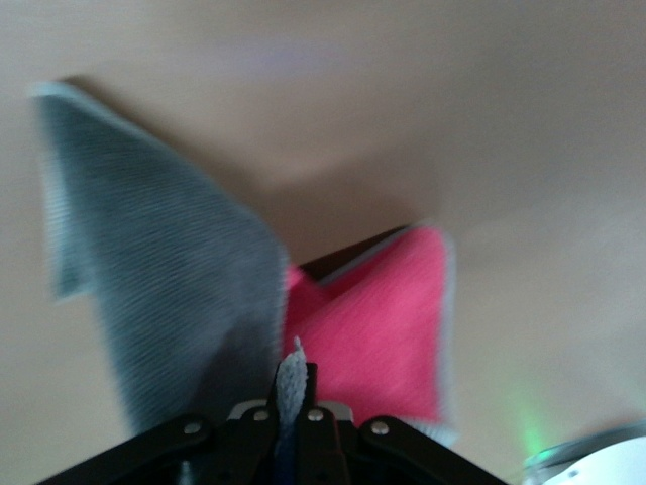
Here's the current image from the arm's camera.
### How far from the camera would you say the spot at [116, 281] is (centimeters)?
15.0 centimeters

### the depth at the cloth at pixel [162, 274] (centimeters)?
15.7 centimeters

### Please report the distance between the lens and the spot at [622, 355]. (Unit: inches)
13.8 inches

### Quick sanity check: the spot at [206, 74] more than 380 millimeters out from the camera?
no

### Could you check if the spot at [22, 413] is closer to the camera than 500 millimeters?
yes

